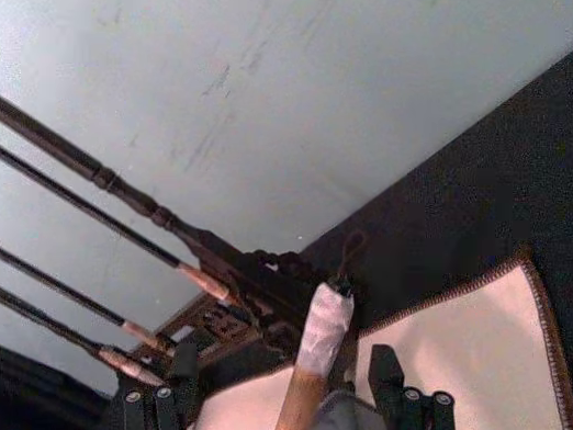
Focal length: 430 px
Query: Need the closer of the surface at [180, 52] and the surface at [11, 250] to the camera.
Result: The surface at [180, 52].
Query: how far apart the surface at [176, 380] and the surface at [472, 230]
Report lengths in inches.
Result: 8.3 inches.
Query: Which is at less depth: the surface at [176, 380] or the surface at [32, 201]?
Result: The surface at [176, 380].
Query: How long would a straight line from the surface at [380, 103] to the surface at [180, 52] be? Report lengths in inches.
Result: 6.8 inches.
